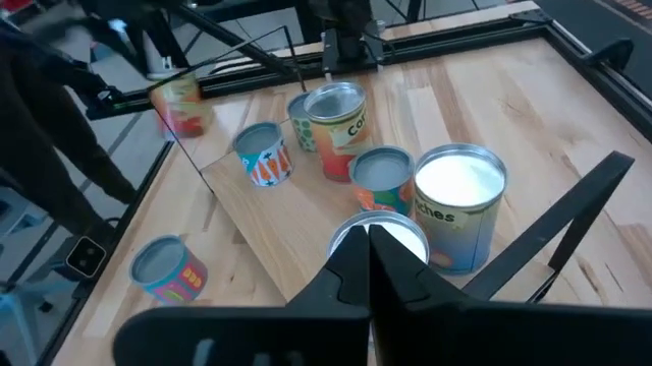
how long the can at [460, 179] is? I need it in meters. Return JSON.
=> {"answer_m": 0.115}
